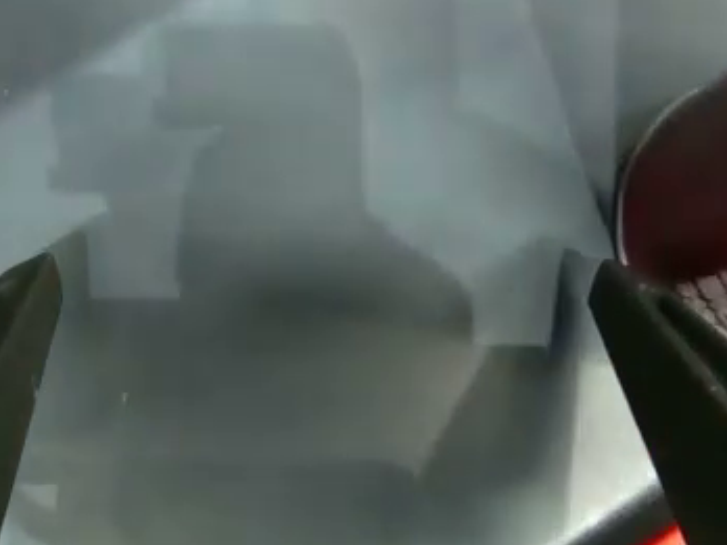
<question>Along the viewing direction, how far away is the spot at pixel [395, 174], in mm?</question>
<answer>Roughly 148 millimeters</answer>
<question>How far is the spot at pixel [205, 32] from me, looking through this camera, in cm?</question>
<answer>Roughly 15.3 centimeters</answer>
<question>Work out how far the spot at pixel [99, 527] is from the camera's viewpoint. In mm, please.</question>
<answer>Roughly 129 millimeters</answer>
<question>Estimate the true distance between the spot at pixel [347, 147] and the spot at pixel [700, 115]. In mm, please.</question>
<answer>Roughly 65 millimeters</answer>
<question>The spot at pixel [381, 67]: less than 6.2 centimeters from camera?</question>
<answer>No</answer>
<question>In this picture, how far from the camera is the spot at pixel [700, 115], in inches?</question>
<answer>Roughly 4.8 inches</answer>
